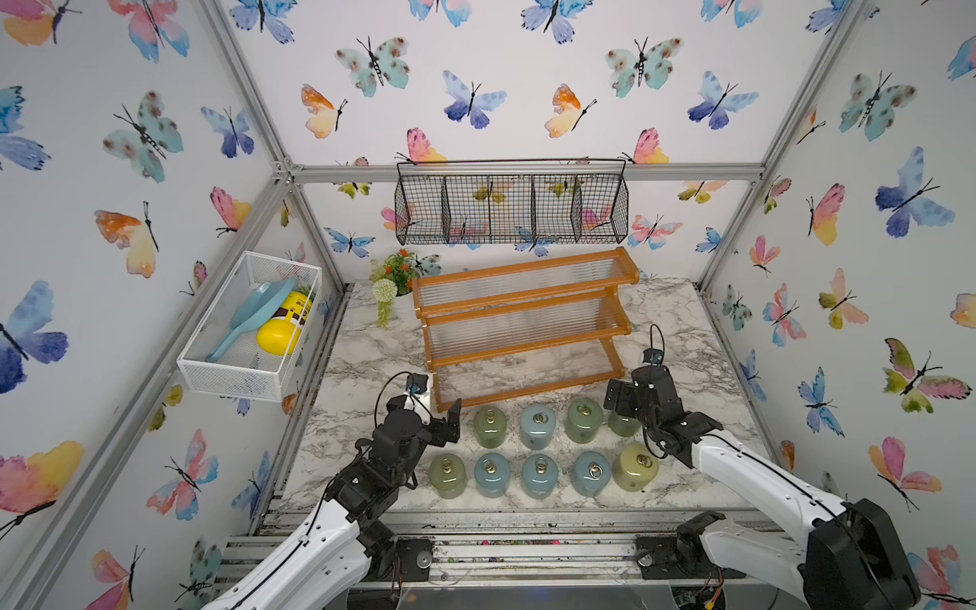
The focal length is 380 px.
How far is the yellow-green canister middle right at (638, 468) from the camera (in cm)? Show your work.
Opposite edges: (620, 462), (655, 475)
Actual size: about 7.7 cm
Size in the image = sqrt((655 - 620)^2 + (475 - 462)^2) = 37 px
Depth = focal length * actual size / size in the image = 380 * 7.7 / 37 = 79.1 cm
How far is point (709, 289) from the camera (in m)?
1.245
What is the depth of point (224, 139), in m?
0.780
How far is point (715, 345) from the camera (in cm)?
108.9
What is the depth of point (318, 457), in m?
0.890
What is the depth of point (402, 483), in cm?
62.2
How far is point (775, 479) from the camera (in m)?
0.490
